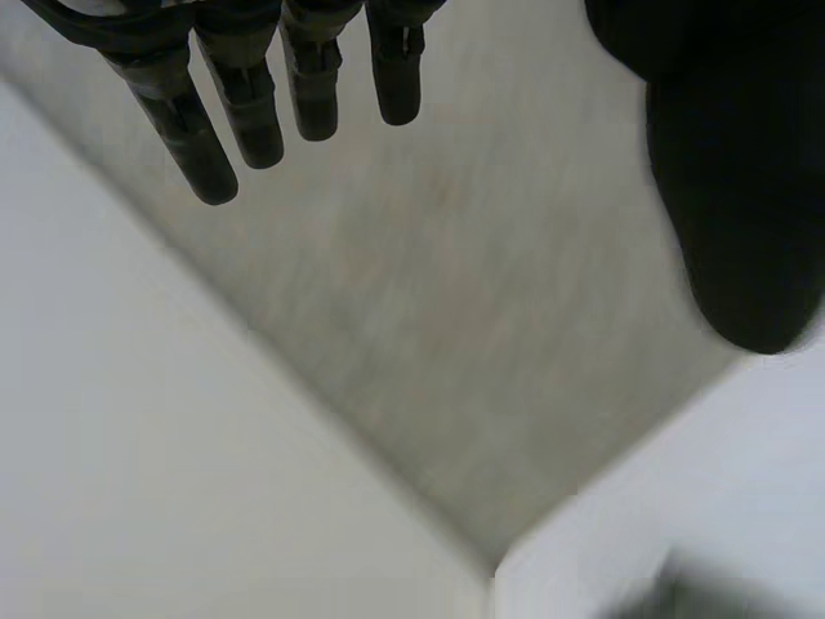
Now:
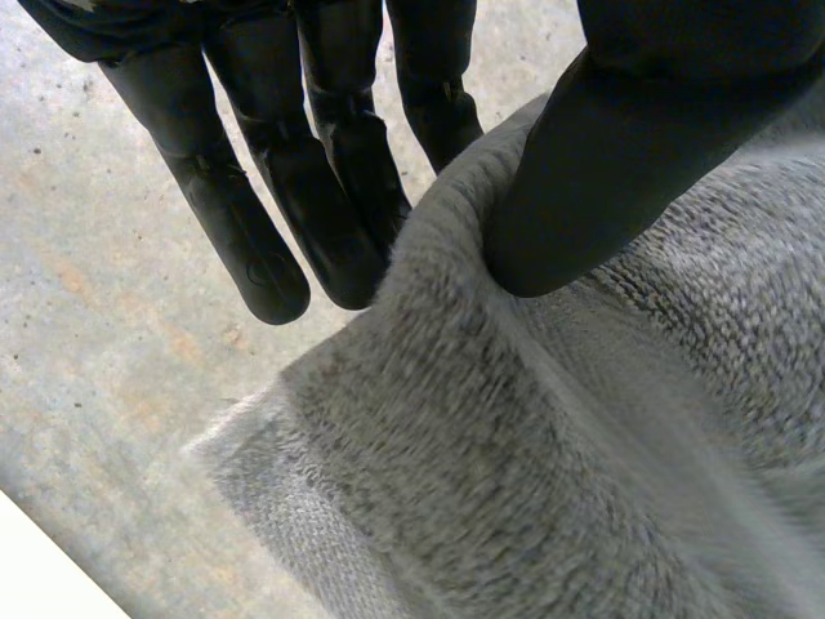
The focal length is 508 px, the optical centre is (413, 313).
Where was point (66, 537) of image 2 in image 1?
[302, 368]
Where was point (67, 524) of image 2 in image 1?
[302, 357]
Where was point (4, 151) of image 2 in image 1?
out of view
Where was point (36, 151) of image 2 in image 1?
out of view
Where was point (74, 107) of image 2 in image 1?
out of view
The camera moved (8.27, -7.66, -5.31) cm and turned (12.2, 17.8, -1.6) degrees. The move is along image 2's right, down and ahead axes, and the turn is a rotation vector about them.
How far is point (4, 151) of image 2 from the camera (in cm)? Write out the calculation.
In image 1: out of view, so can't triangulate
Depth ≈ 62.8 cm
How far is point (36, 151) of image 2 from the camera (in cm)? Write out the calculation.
In image 1: out of view, so can't triangulate
Depth ≈ 63.4 cm
